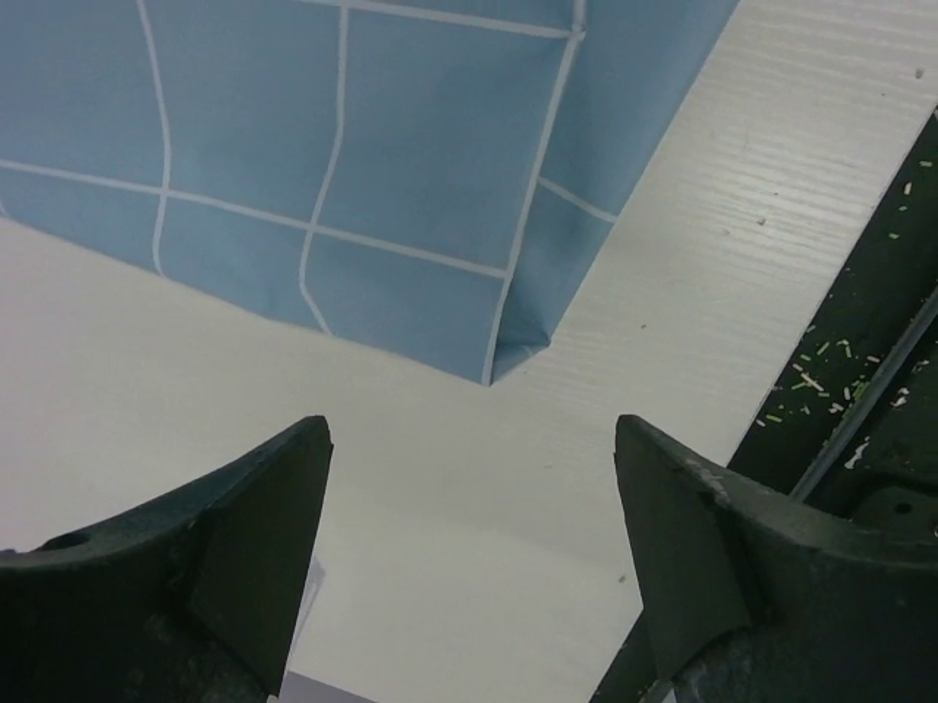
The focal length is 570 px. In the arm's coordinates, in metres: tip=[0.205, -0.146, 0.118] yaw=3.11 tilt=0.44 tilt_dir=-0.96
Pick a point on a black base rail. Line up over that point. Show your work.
Black base rail: at (866, 397)
Where the gripper would land: (537, 276)
Gap right in the image ≈ 0.137 m
Gap up in the image ≈ -0.044 m
Image right, in the arm's axes = (cos(yaw), sin(yaw)) = (cos(3.11), sin(3.11)) = (-1.000, 0.032)
Image up, in the arm's axes = (-sin(yaw), cos(yaw)) = (-0.032, -1.000)
Move = gap right * image right + gap up * image up = 0.137 * (-1.000, 0.032) + (-0.044) * (-0.032, -1.000) = (-0.136, 0.048) m
Goal = tip + move = (0.205, -0.146) + (-0.136, 0.048) = (0.069, -0.098) m
Distance to move = sqrt((-0.136)^2 + 0.048^2) = 0.144 m
Already lined up (within 0.02 m)? 0.144 >= 0.02, so no
